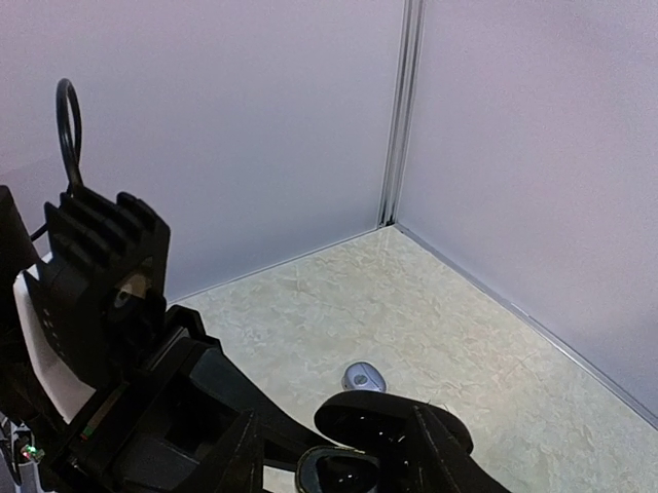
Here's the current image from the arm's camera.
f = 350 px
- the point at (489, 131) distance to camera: 562 mm
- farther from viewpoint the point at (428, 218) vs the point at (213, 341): the point at (428, 218)
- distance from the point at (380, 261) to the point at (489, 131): 328 mm
